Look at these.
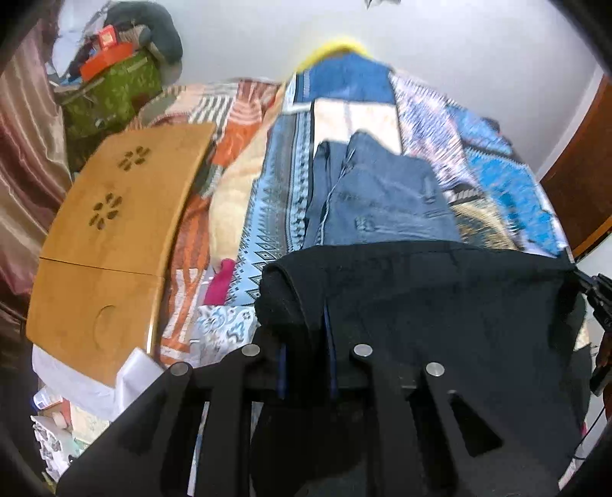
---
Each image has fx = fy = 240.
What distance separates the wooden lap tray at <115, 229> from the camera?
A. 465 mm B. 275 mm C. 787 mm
B.
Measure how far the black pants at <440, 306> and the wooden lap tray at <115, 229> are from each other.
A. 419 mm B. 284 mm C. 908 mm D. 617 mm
A.
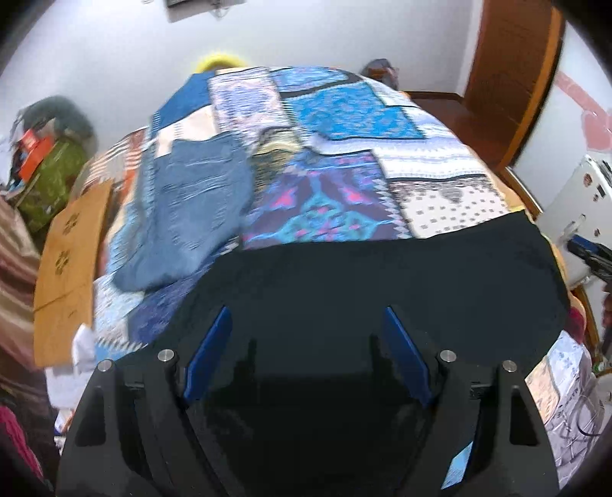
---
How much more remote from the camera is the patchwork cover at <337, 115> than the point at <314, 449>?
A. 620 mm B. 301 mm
B.
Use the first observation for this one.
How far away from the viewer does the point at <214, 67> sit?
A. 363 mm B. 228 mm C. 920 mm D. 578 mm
C.
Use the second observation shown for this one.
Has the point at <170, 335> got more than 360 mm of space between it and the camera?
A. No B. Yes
A.
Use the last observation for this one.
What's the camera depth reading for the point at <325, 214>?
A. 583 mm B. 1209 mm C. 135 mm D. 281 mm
D.
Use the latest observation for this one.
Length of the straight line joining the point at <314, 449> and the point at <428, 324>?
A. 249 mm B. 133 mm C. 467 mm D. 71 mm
B.
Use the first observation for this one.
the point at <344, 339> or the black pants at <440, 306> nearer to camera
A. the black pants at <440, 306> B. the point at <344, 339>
B.
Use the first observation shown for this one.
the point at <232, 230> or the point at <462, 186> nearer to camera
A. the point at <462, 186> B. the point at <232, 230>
B.
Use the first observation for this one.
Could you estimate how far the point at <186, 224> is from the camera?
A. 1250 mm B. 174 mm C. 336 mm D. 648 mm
C.
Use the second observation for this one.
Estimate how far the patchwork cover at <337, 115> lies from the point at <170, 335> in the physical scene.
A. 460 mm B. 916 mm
A.
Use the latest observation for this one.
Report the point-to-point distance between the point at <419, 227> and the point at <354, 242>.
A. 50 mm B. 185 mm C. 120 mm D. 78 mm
C.
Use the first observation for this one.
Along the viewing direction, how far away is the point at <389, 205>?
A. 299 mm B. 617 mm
A.
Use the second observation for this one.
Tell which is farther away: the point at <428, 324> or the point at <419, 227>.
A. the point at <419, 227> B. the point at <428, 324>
A.
